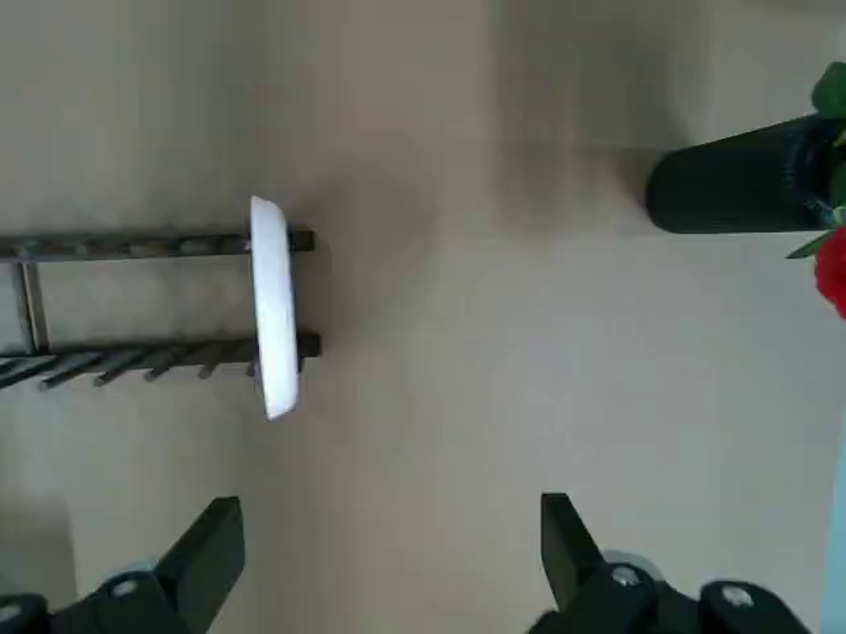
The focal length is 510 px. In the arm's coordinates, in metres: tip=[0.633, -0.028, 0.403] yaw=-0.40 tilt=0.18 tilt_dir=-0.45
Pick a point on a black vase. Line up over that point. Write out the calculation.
Black vase: pixel (759, 181)
Spot straight below the gripper: (350, 325)
Offset right in the image: about 0.336 m
Offset up in the image: about 0.131 m
Image right, in the arm's axes = (cos(yaw), sin(yaw)) = (cos(-0.40), sin(-0.40)) = (0.921, -0.389)
Image up, in the arm's axes = (-sin(yaw), cos(yaw)) = (0.389, 0.921)
Move = offset right * image right + offset up * image up = 0.336 * (0.921, -0.389) + 0.131 * (0.389, 0.921) = (0.360, -0.010) m
Goal = tip + move = (0.633, -0.028) + (0.360, -0.010) = (0.993, -0.038) m
Distance to move = sqrt(0.360^2 + (-0.010)^2) = 0.360 m
Already lined up (within 0.02 m)? 0.360 >= 0.02, so no
